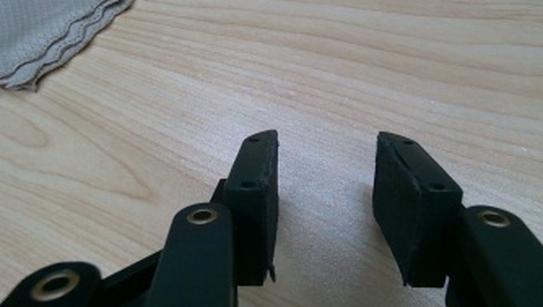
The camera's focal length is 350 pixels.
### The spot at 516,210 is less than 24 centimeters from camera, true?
yes

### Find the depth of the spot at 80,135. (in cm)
13.5 centimeters

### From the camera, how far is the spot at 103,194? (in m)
0.121 meters

